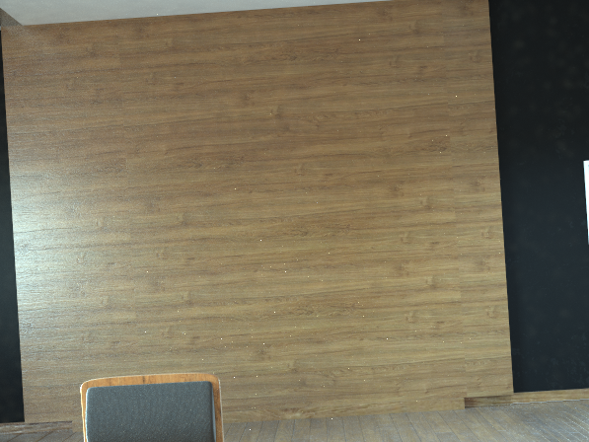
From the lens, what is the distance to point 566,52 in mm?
7995

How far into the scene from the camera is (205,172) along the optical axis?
313 inches

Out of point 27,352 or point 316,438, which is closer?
point 316,438

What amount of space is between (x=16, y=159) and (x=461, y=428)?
458 cm

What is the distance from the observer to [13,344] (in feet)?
26.3

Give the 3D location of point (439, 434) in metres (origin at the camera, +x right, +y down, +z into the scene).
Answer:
(1.13, 1.66, 6.73)

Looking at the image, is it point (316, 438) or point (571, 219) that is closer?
point (316, 438)

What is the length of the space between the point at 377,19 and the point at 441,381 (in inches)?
130

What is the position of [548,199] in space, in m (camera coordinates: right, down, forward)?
(2.31, -0.19, 7.94)

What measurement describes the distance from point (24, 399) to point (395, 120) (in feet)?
13.8

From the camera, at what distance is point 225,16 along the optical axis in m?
8.00

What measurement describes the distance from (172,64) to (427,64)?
231 centimetres

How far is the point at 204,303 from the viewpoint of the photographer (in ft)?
25.9

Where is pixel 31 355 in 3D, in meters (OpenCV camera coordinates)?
(-2.39, 1.22, 7.92)

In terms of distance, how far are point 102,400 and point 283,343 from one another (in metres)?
5.47

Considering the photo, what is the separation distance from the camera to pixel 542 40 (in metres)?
8.01

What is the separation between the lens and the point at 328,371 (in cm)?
783

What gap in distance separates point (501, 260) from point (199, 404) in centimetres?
582

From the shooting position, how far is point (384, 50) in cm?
795

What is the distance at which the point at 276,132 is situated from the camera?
7.94 m
